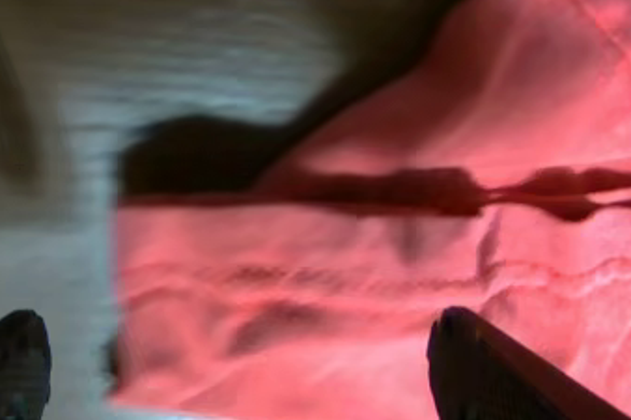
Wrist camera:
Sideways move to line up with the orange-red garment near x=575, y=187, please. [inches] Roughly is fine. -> Should be 3 in to the right.
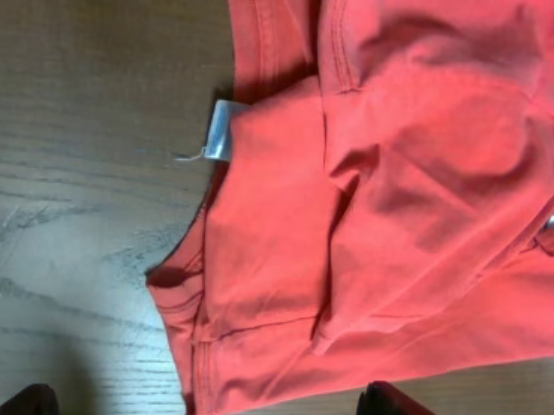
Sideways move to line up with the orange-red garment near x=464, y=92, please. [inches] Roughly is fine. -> Should be 5 in to the right.
